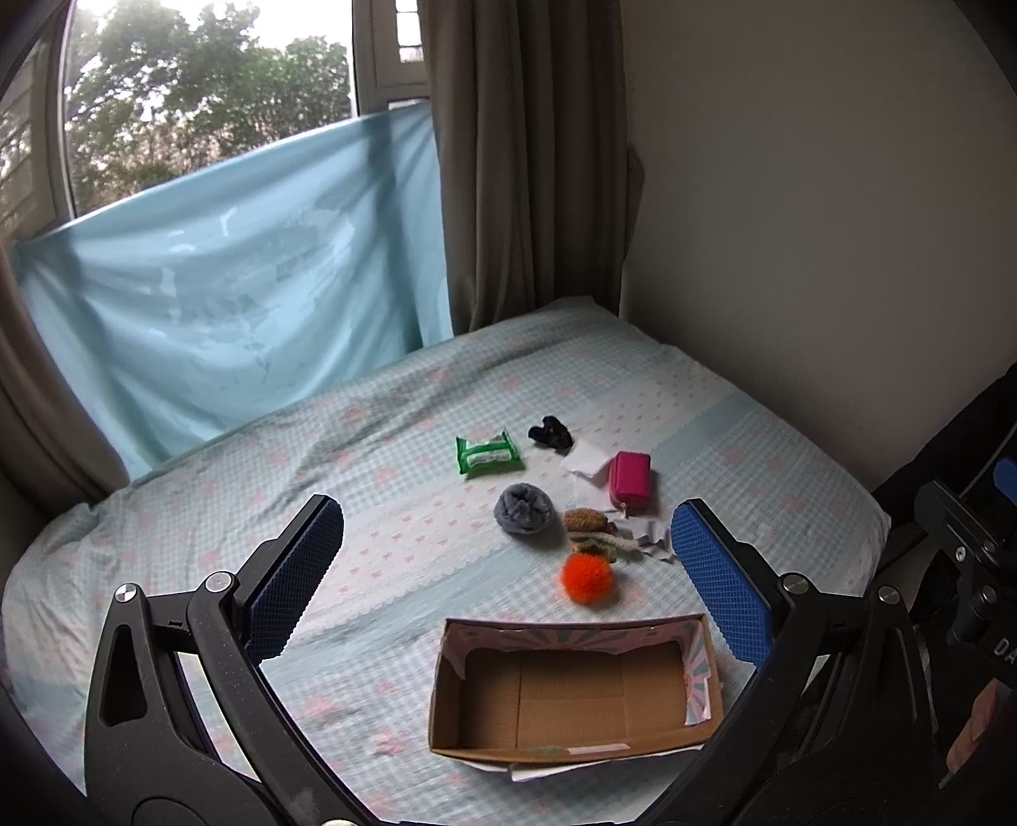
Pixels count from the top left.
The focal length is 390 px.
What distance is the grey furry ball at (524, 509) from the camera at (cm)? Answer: 55.6
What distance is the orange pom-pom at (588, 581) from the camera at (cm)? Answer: 47.5
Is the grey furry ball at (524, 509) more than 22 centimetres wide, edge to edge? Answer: no
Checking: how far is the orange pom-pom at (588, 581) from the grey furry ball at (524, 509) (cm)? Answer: 14.2
